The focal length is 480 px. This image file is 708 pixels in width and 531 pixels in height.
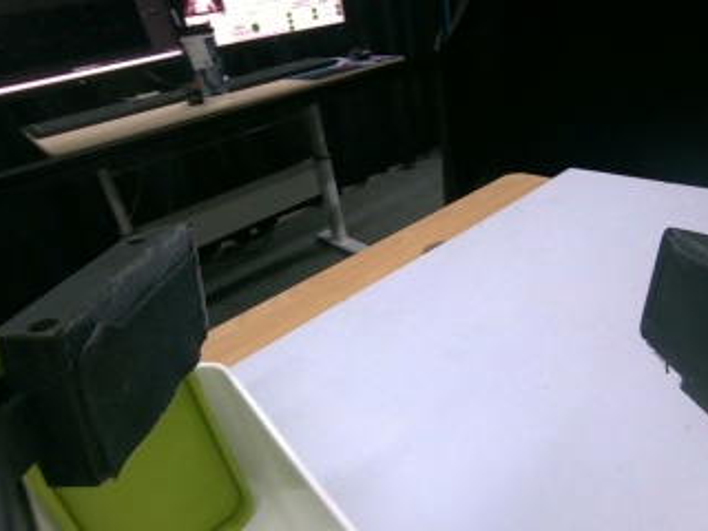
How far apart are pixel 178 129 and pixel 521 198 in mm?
765

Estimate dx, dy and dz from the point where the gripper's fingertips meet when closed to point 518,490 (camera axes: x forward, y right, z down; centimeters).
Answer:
(15.0, 7.4, 12.3)

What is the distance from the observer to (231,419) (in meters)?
0.255

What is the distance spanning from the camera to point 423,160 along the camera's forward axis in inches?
109.85

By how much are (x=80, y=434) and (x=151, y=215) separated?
192.4 centimetres

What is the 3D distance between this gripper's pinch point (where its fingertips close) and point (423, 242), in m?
0.474

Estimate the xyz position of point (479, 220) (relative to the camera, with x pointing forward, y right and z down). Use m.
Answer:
(0.601, 0.160, -0.058)

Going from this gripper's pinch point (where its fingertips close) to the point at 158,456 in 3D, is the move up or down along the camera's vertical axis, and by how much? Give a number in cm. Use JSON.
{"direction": "down", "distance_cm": 9.2}

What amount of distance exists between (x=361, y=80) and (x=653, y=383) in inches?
44.70

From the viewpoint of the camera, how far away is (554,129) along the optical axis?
4.444 feet

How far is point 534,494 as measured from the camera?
0.839 feet

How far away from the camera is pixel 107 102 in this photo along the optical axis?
1.495 meters

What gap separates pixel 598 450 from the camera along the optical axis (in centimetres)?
27.0

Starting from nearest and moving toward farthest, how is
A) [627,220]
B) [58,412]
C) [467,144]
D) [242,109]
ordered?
1. [58,412]
2. [627,220]
3. [242,109]
4. [467,144]

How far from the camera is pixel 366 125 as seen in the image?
2467mm

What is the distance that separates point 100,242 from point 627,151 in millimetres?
1804

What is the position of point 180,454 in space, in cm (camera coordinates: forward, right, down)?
(24.8, -8.7, 9.6)

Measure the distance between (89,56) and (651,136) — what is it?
1.499 m

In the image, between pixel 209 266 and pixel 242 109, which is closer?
pixel 242 109

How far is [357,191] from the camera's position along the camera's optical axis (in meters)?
2.552

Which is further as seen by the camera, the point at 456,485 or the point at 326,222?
the point at 326,222

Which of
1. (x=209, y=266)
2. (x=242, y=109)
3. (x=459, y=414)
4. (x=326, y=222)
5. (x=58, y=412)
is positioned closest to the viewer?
(x=58, y=412)

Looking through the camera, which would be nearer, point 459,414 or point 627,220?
point 459,414

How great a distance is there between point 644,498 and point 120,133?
1140 millimetres

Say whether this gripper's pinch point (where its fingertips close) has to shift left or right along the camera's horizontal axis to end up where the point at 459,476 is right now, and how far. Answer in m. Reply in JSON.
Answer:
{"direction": "right", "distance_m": 0.043}

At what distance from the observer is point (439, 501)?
10.41 inches

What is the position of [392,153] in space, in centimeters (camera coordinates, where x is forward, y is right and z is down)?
(262.3, 21.6, -61.2)
